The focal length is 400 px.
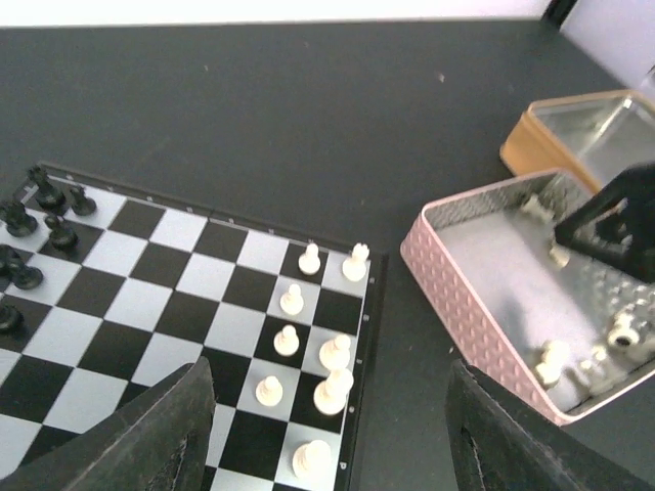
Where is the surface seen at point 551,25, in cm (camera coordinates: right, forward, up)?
(38.4, 68.7, 38.6)

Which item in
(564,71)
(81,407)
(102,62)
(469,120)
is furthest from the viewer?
(564,71)

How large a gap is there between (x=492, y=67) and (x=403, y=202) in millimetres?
321

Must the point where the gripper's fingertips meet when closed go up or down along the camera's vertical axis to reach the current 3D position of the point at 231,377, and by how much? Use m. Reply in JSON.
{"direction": "down", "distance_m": 0.046}

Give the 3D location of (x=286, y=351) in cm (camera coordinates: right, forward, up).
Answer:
(-2.7, 25.4, -6.5)

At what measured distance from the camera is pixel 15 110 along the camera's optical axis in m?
0.355

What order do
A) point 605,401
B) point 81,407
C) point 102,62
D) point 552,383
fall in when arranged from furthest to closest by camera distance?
point 102,62, point 552,383, point 605,401, point 81,407

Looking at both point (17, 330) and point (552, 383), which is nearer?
point (17, 330)

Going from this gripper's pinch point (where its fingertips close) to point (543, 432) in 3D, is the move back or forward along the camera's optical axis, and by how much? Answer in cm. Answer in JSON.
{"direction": "back", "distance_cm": 3.5}

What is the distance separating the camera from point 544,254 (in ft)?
1.197

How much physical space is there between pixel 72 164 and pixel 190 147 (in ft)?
0.318

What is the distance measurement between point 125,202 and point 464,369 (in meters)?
0.289

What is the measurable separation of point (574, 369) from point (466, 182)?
196 mm

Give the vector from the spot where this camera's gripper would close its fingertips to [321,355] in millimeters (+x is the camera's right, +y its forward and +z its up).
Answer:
(-5, 159, -35)

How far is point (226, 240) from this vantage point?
29.8 cm

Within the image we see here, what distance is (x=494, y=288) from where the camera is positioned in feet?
1.094

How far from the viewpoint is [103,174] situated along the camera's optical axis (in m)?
0.332

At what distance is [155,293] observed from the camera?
0.265m

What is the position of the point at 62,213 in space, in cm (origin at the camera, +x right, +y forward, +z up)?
(-19.2, 28.7, 2.5)

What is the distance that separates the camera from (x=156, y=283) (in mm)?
268

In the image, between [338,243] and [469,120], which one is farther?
[469,120]

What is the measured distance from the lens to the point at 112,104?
380 mm

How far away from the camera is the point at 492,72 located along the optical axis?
549 mm

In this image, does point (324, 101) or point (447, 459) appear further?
point (324, 101)

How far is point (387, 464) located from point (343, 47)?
1.557ft

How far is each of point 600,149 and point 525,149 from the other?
0.520ft

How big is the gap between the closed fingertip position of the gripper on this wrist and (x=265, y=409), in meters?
0.158
